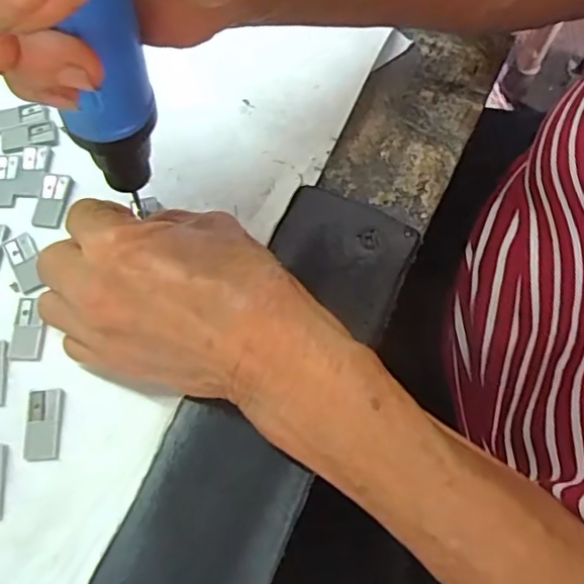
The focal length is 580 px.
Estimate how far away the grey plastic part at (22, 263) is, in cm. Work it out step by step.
Endpoints: (15, 237), (36, 291)
True span ~ 2.7 cm
Span in pixels = sqrt((36 - 15)**2 + (291 - 237)**2) = 58 px
Distance from the camera = focal length * true span / span in pixels = 580 * 2.7 / 58 = 27.0 cm
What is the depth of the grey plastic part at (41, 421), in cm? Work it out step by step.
Endpoints: (46, 390), (40, 461)
True span ~ 2.9 cm
Span in pixels = sqrt((46 - 40)**2 + (461 - 390)**2) = 71 px
Distance from the camera = focal length * true span / span in pixels = 580 * 2.9 / 71 = 23.7 cm
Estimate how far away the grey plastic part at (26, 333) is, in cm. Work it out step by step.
Endpoints: (34, 298), (23, 360)
True span ~ 2.8 cm
Span in pixels = sqrt((34 - 23)**2 + (360 - 298)**2) = 63 px
Distance from the camera = focal length * true span / span in pixels = 580 * 2.8 / 63 = 25.8 cm
